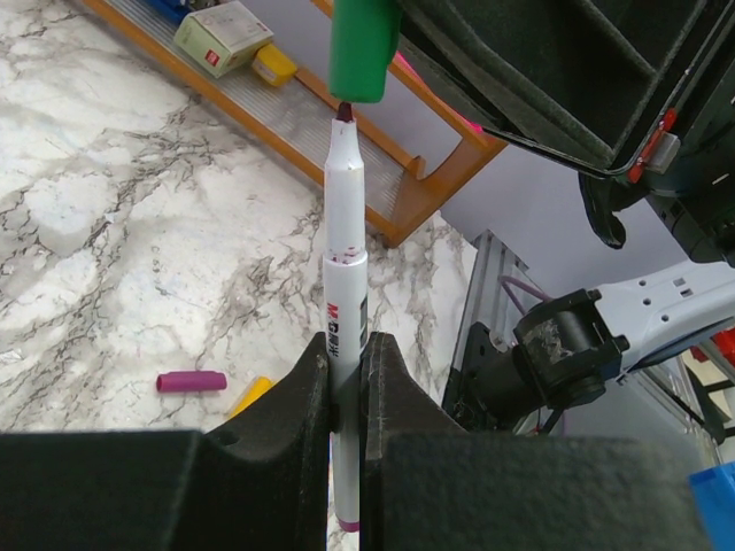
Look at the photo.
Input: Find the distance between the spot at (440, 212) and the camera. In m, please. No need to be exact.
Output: 0.74 m from the camera.
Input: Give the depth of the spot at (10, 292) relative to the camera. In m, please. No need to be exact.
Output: Roughly 0.28 m.
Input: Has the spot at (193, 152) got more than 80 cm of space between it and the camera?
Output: No.
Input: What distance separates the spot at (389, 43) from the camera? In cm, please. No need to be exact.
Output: It's about 9 cm away.
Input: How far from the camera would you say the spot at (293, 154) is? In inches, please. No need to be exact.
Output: Approximately 20 in.
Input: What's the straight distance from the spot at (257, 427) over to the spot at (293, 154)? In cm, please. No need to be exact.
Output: 46 cm
